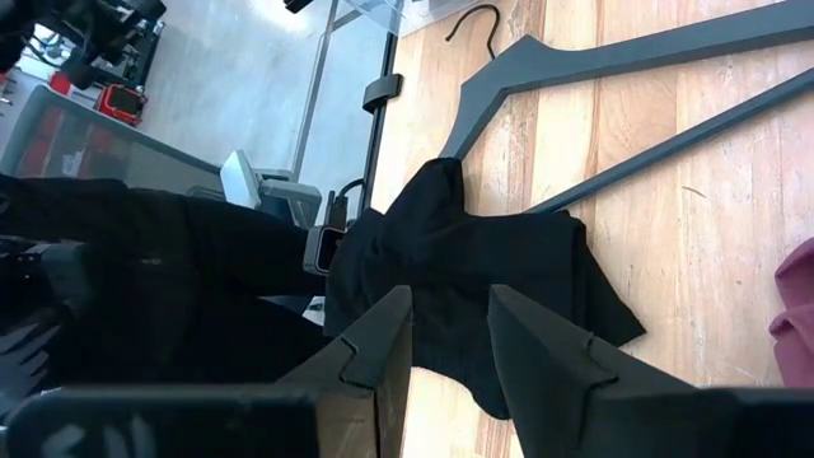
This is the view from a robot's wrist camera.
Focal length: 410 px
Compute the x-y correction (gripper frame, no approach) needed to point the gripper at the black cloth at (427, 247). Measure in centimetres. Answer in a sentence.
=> The in-plane displacement from the gripper axis to the black cloth at (427, 247) amounts to 0.3 cm right and 6.2 cm down.
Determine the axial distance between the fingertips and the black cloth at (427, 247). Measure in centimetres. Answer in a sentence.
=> Along where the gripper points, the separation between its tips and the black cloth at (427, 247) is 18.7 cm.
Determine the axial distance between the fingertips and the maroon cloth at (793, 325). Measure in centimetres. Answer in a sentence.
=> Along where the gripper points, the separation between its tips and the maroon cloth at (793, 325) is 4.7 cm.
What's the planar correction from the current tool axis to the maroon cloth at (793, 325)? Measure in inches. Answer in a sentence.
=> The in-plane displacement from the gripper axis to the maroon cloth at (793, 325) amounts to 5.8 in right and 1.5 in down.
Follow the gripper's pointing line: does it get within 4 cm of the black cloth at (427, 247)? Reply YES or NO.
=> NO
